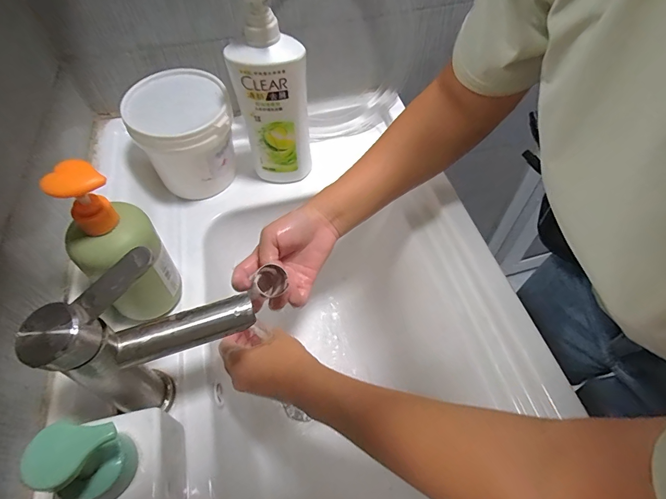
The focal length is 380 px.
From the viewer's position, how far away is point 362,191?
16.53 inches

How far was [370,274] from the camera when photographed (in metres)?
0.585

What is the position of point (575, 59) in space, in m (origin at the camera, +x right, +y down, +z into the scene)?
(0.144, -0.112, 0.228)

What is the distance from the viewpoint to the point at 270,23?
15.33 inches

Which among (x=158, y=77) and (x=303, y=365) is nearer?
(x=303, y=365)

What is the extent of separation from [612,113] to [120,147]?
0.541 meters

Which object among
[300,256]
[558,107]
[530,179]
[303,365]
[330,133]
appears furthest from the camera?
[530,179]

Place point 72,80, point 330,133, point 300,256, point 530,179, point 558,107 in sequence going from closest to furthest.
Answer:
point 558,107
point 300,256
point 72,80
point 330,133
point 530,179

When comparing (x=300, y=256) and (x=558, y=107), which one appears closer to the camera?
(x=558, y=107)

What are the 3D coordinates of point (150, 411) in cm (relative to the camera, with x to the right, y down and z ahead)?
(-14.4, 12.8, 29.5)

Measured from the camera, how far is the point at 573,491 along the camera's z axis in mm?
195

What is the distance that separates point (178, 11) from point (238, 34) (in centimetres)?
7.4

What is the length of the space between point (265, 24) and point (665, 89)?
34.4cm

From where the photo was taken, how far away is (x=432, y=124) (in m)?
0.402

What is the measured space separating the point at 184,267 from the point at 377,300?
278 millimetres

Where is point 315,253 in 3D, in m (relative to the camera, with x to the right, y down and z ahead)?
(-0.020, 0.004, 0.418)

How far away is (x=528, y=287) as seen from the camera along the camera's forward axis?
59.4 centimetres

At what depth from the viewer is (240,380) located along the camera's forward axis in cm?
36.4

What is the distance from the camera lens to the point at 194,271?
1.610 ft

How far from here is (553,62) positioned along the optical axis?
251mm

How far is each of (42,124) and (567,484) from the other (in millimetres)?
642

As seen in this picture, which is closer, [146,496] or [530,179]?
[146,496]

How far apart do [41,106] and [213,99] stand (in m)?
0.217
